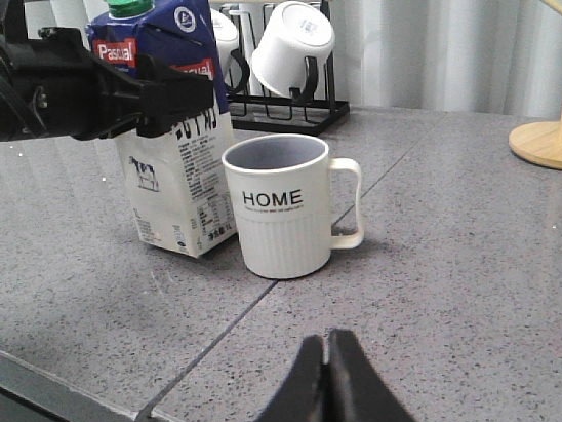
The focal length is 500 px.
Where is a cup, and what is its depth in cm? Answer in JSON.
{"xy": [279, 171], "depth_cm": 35.5}
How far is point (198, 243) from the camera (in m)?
0.422
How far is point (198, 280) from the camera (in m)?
0.411
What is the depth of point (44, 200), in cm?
55.9
